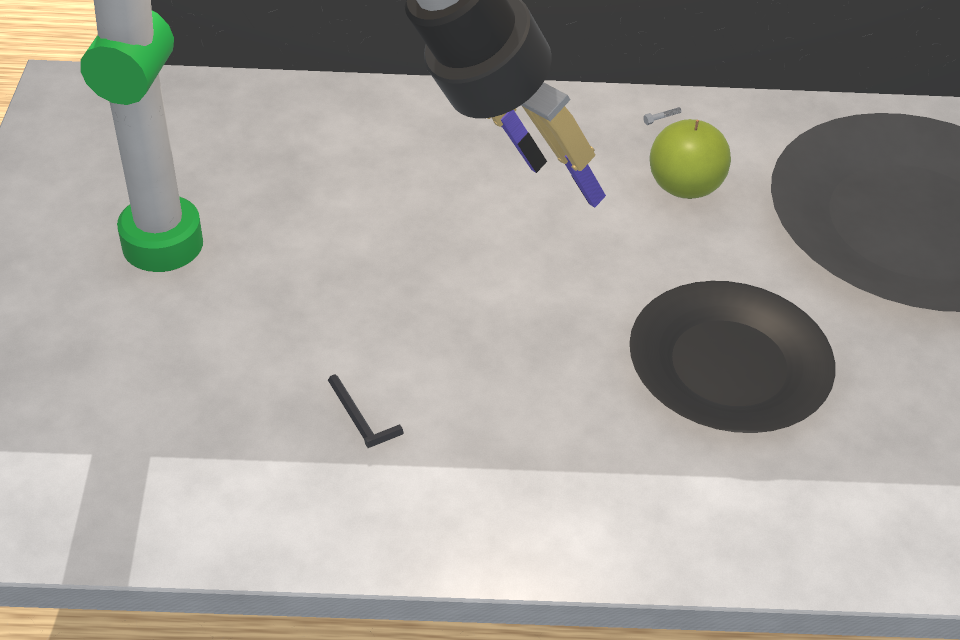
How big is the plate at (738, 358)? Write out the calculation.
Actual span ≈ 16.2 cm
Edges: (632, 328), (832, 385)
Span in pixels = √((832 − 632)² + (385 − 328)²) = 208 px
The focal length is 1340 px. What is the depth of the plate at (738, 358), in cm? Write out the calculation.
Depth = focal length × actual span / span in pixels = 1340 × 16.2 / 208 = 104.4 cm
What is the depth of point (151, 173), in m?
1.06
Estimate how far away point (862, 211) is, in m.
1.21
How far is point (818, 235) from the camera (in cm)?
117.1
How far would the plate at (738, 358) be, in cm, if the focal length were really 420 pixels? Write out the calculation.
Depth = focal length × actual span / span in pixels = 420 × 16.2 / 208 = 32.7 cm
